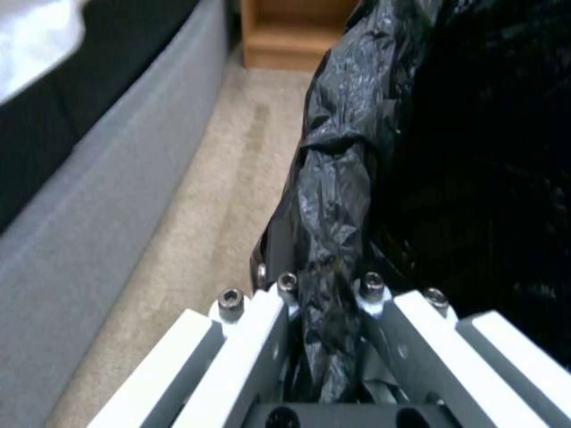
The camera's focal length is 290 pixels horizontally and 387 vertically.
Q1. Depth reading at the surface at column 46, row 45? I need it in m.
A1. 0.274

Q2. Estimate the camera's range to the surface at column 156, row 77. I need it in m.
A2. 0.562

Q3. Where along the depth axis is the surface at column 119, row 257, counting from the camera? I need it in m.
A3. 0.476

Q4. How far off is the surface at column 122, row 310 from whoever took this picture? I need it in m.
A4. 0.477

